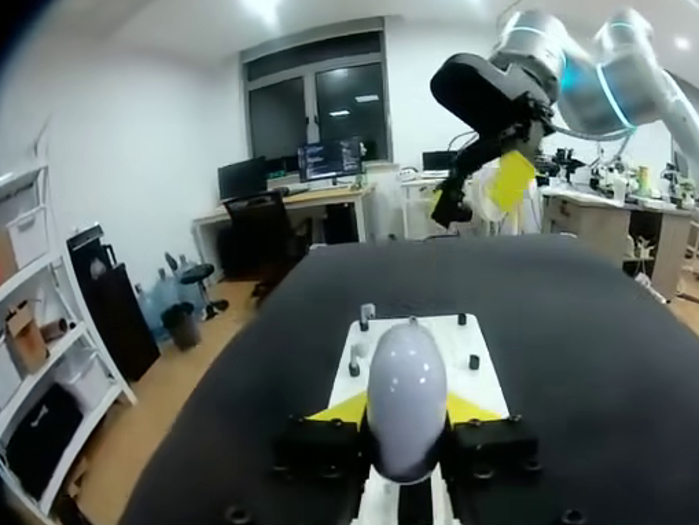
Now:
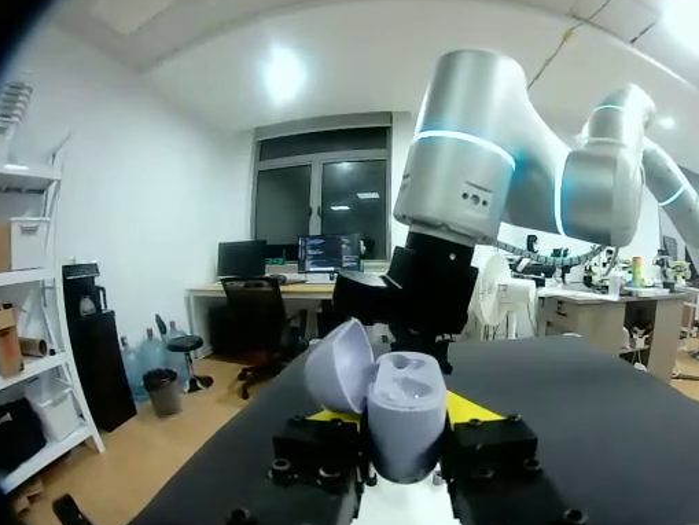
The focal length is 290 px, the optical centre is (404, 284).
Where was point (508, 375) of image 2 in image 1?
[498, 270]
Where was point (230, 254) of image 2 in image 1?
[230, 177]
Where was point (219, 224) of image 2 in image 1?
[215, 149]
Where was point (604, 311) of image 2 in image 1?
[609, 215]
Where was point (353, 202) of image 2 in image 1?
[351, 106]
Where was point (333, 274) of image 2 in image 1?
[335, 178]
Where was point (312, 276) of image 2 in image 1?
[314, 184]
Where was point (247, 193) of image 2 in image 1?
[240, 113]
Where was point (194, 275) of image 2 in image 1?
[197, 204]
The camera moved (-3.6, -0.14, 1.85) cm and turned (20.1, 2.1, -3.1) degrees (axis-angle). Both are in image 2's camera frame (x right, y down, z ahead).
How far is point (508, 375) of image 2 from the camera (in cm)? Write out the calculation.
Same point in image 1: (498, 270)
Lens distortion: too large to triangulate
Depth by eye: about 46.4 cm
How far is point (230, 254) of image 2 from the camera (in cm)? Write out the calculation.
Same point in image 1: (230, 177)
Lens distortion: too large to triangulate
Depth by eye: about 240.5 cm
